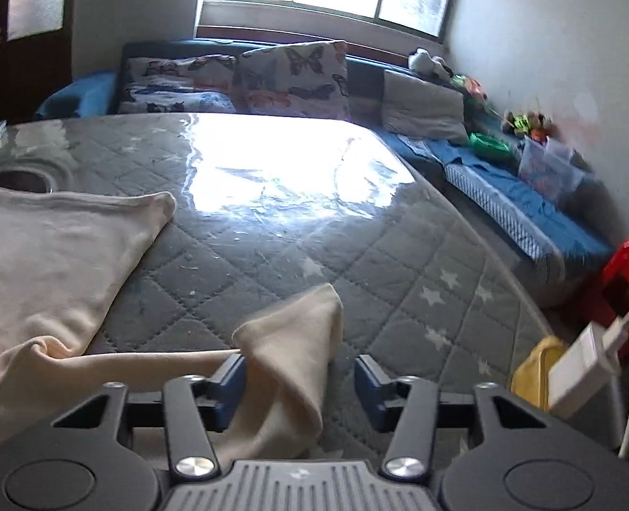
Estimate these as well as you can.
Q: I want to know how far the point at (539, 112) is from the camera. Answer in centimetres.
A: Roughly 182.1cm.
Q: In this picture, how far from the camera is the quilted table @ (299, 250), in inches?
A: It's 11.7in away.
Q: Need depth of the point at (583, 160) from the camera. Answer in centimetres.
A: Its depth is about 150.1cm.
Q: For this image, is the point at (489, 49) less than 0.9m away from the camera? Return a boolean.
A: false
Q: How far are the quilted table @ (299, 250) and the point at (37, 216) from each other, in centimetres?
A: Approximately 26.0cm.
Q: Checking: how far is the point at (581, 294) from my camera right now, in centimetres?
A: Roughly 131.9cm.
